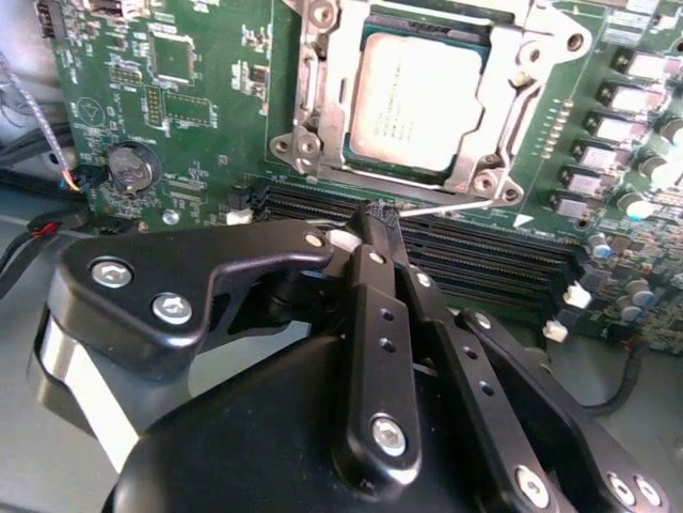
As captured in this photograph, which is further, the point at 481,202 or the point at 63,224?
the point at 63,224

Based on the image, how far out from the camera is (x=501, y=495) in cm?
6.3

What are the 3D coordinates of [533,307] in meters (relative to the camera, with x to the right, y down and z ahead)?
(0.088, 0.024, 0.193)

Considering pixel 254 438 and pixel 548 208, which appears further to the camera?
pixel 548 208

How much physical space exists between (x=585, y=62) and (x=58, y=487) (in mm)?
208

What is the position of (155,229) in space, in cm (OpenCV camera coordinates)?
(-9.3, -1.2, 21.0)

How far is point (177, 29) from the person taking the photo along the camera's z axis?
0.154 meters

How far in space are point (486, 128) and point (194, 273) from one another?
0.114m

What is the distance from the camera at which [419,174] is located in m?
0.166

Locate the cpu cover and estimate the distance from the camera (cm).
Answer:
(329, 107), 15.3 cm

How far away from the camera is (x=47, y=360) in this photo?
0.077 m

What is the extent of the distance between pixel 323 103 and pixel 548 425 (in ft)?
0.399

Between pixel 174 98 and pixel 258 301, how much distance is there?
4.19 inches

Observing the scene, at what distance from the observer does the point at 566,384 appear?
180 millimetres

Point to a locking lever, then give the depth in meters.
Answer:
(450,206), 0.173 meters

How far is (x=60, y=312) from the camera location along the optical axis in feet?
0.230

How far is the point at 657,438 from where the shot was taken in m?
0.163

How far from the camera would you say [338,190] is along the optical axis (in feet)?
0.584

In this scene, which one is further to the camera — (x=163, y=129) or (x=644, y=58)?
(x=163, y=129)
